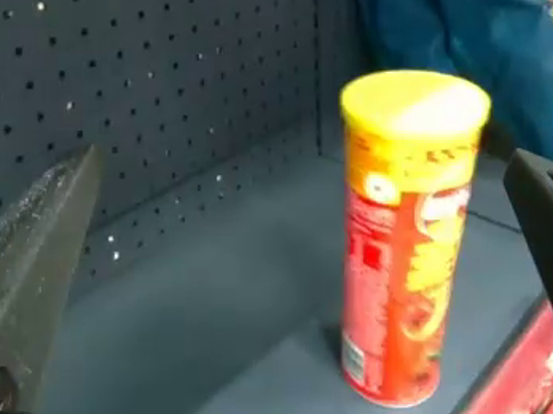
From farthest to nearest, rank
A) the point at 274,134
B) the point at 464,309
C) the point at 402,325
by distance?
the point at 274,134 > the point at 464,309 > the point at 402,325

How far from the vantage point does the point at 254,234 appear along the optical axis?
0.507 m

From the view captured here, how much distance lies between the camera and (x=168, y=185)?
49.3cm

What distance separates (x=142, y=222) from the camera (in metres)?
0.481

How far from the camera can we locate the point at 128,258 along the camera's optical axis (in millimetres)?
477

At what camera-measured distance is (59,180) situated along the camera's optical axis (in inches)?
4.19

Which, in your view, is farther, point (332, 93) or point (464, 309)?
point (332, 93)

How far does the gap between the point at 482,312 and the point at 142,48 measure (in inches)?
13.75

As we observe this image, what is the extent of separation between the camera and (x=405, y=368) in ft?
1.071

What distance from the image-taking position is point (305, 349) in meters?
0.386

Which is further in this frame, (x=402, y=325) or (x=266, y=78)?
(x=266, y=78)

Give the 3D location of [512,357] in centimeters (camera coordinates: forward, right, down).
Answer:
(37.6, 16.8, 10.7)

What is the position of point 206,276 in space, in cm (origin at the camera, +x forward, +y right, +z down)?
(45.9, -6.2, 6.0)

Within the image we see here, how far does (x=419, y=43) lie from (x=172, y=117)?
0.989ft

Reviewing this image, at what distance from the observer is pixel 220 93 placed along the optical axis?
50.3 cm

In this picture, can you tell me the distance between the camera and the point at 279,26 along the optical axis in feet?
1.743

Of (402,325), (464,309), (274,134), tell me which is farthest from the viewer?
(274,134)

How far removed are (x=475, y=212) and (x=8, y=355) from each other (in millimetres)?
502

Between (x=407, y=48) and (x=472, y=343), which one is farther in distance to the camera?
(x=407, y=48)

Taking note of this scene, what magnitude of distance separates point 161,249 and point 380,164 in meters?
0.294

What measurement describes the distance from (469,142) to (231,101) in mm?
311

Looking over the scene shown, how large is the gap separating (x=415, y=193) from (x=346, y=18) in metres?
0.406

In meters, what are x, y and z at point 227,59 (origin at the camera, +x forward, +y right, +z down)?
(0.496, -0.048, -0.142)
